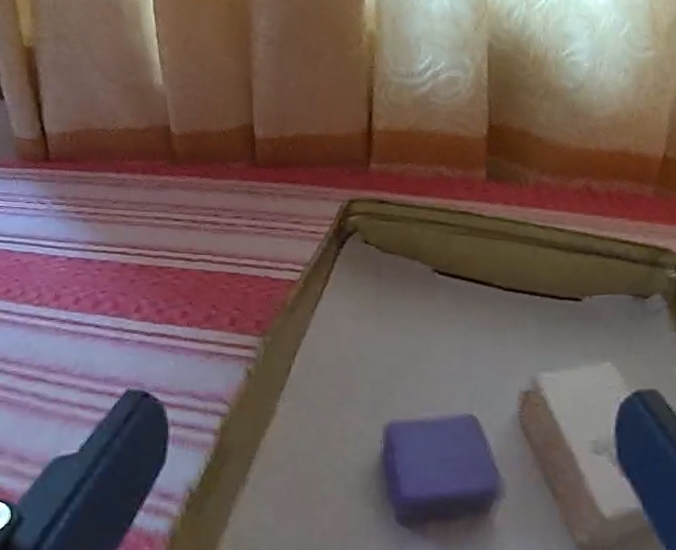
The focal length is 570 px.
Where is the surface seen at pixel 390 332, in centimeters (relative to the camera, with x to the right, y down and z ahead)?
(2.6, 2.9, 28.1)

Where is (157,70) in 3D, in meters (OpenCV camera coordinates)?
(-0.143, -0.156, 0.404)

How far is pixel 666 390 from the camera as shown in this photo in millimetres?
246

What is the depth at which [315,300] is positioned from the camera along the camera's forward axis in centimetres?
28.8

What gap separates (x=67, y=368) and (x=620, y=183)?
442mm

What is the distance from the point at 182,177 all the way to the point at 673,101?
1.371 ft

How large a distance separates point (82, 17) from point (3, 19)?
0.279ft

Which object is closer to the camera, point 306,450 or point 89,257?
point 306,450

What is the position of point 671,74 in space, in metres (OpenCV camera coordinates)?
(0.265, -0.158, 0.375)

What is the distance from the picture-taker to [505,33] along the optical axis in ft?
1.327

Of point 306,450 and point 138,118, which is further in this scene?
point 138,118

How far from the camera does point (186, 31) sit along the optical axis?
1.248 ft

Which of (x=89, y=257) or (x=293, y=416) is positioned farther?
(x=89, y=257)

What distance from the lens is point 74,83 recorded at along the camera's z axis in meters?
0.416

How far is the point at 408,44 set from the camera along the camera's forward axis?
37.6cm

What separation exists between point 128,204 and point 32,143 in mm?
148

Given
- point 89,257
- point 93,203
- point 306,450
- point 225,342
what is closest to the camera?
point 306,450

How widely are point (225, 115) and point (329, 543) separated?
0.335 m

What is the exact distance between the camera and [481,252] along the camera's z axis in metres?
0.317

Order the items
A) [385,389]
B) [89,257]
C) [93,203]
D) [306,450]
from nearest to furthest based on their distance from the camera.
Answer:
[306,450]
[385,389]
[89,257]
[93,203]

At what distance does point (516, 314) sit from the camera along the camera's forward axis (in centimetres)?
30.1

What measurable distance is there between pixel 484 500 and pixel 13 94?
0.475m

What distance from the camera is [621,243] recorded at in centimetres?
28.4
